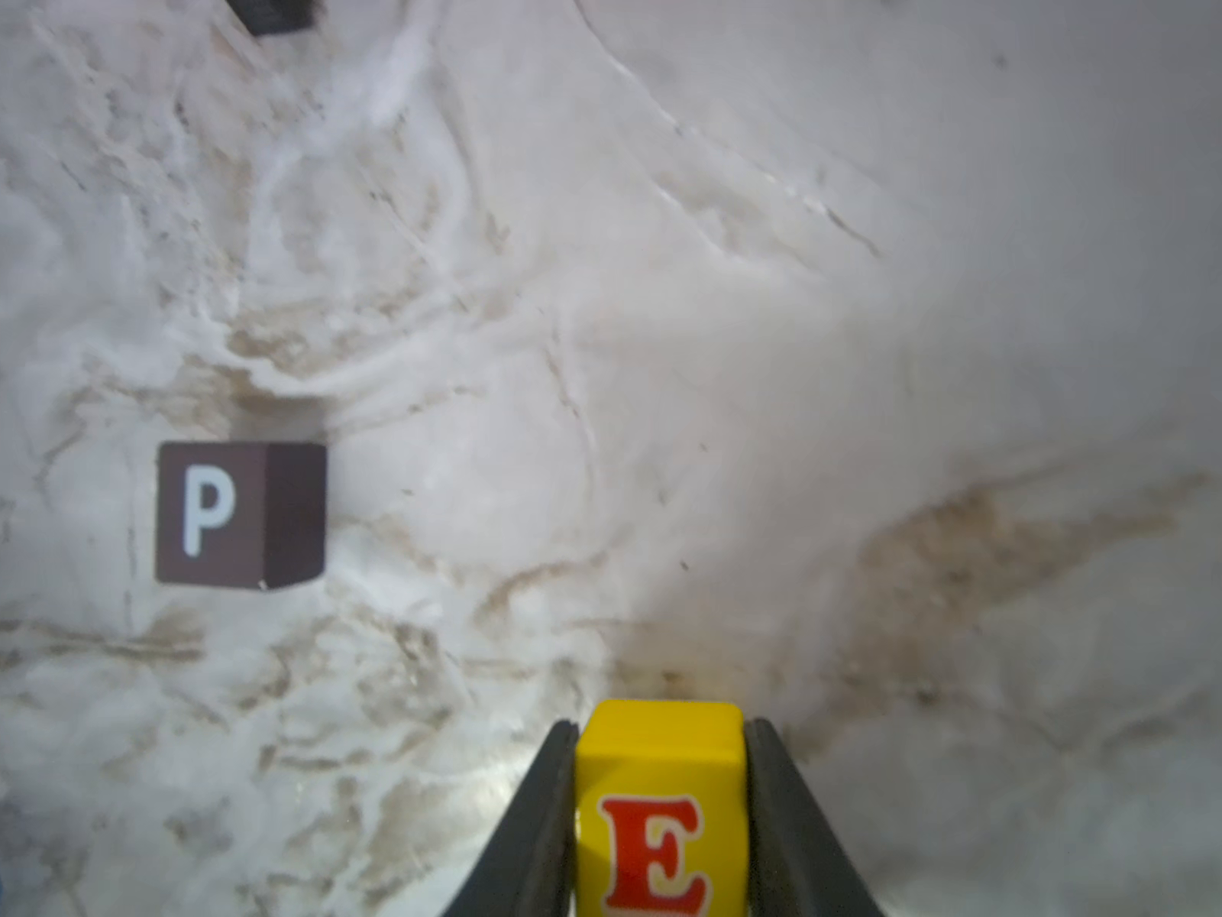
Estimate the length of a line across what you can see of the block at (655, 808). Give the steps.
Real span: about 2.5 cm
Edge pixels: (576, 808), (746, 808)
Apparent span = 746 - 576 = 170 px
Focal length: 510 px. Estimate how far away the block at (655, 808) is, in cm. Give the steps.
Distance = focal length * real span / apparent span = 510 * 2.5 / 170 = 7.5 cm
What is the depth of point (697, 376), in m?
0.103
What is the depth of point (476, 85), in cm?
11.5
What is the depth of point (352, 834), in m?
0.117
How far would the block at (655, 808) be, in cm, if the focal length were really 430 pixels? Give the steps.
Distance = focal length * real span / apparent span = 430 * 2.5 / 170 = 6.3 cm
